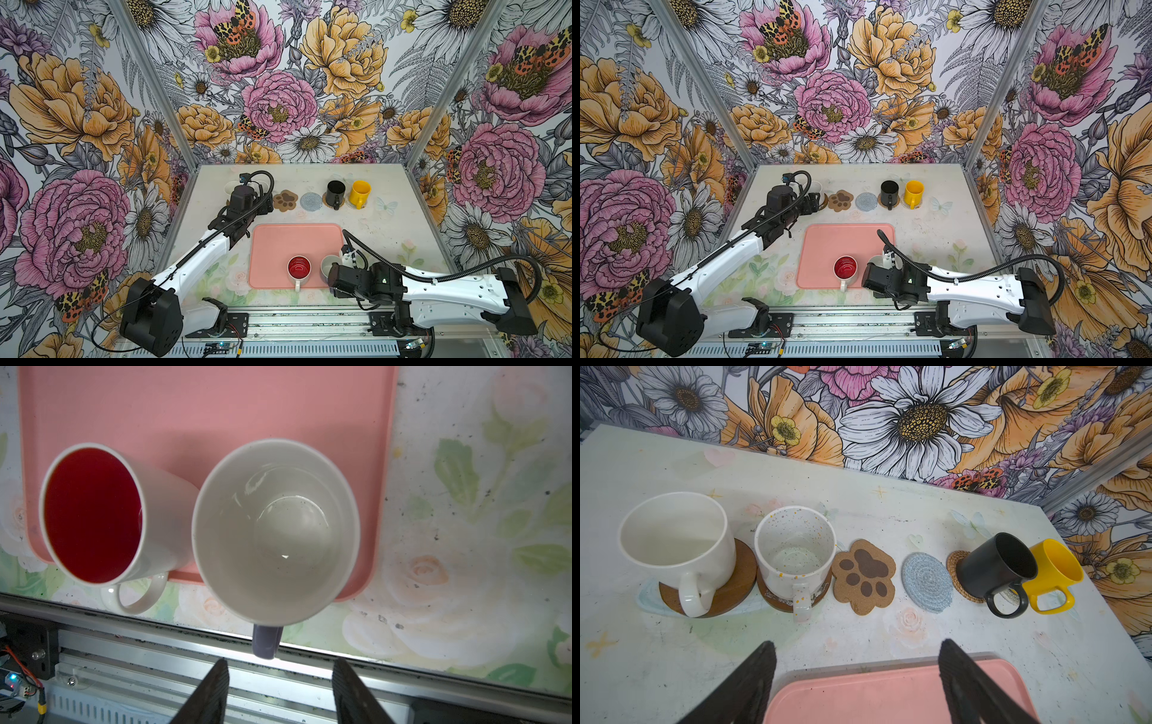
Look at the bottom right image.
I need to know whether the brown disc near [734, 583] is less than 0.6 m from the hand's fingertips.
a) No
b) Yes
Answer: b
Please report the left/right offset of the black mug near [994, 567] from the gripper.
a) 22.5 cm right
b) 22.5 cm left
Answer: a
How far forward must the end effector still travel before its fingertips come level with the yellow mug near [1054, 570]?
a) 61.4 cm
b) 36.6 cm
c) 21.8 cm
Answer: c
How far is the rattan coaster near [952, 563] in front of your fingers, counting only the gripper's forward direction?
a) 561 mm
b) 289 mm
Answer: b
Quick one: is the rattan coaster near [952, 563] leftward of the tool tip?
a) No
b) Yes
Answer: a
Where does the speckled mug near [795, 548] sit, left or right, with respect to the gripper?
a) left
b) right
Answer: a
